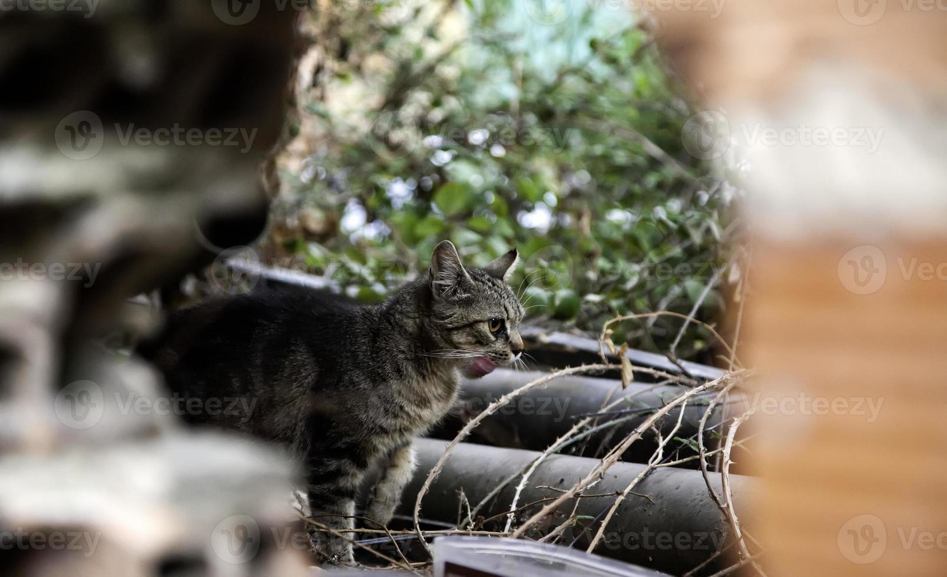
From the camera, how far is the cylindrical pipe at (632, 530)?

111.6 cm

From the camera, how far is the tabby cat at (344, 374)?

138.2 cm

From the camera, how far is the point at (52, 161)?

69.8 cm

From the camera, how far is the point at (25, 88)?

70.1 cm

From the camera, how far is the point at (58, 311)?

70.3 cm

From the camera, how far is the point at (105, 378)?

71.0 cm

